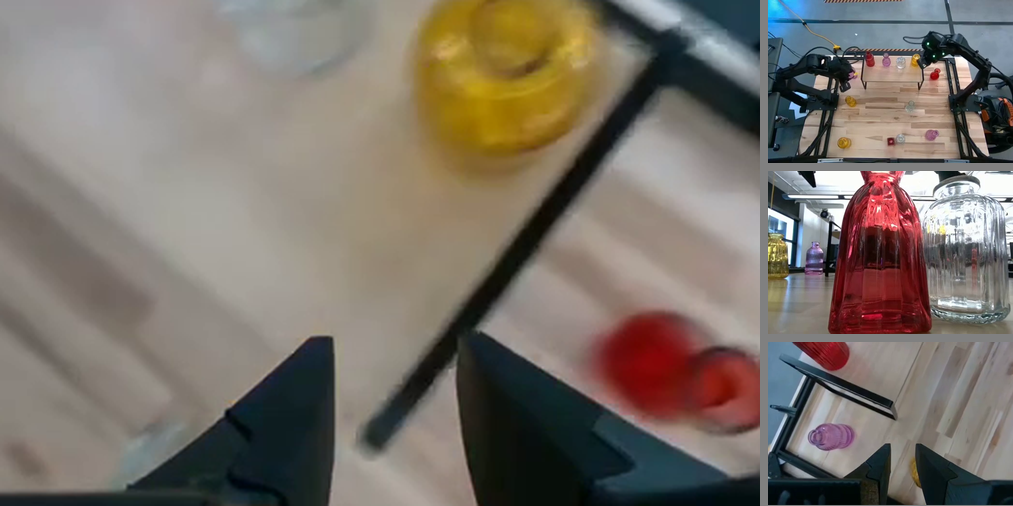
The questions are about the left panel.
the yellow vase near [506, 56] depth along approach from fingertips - 115 mm.
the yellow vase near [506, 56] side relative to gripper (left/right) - Right.
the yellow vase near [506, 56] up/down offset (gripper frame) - 44 mm up.
